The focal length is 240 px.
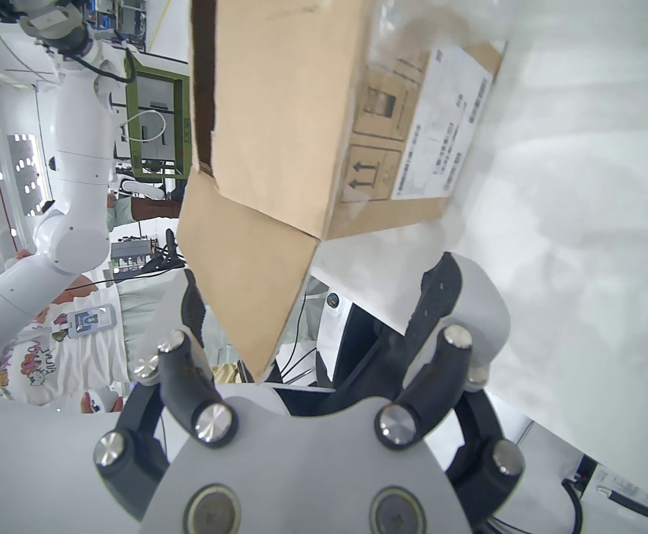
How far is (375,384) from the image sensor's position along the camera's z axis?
0.65 metres

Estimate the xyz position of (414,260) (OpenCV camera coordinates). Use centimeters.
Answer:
(11.9, 0.4, 28.3)

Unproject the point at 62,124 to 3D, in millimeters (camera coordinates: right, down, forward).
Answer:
(-387, -206, 342)

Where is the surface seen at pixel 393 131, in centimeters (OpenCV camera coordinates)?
(4.7, -7.4, 14.0)

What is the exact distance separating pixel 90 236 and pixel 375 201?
0.50 m

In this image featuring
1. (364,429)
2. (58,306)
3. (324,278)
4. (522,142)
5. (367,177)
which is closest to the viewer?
(364,429)

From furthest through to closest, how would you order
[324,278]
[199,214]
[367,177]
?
[324,278] > [199,214] > [367,177]

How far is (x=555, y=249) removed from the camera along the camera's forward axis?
17.7 centimetres

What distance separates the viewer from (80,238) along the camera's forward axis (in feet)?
1.32

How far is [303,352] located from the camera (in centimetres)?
101.9

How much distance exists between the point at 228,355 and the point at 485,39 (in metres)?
0.86

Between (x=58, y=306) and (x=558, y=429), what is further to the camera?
(x=58, y=306)

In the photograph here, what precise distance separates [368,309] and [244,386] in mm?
264

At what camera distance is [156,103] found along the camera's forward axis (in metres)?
1.51

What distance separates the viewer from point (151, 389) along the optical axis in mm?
74

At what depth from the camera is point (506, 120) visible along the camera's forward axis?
18.7cm

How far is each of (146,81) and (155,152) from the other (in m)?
0.45

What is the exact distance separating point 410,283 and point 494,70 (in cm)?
22.0

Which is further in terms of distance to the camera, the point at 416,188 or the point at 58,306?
the point at 58,306

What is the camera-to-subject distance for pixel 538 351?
0.643ft

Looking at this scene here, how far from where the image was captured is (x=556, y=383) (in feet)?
0.61

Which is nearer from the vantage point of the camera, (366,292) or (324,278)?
(366,292)

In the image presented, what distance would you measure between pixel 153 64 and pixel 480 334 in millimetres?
2031
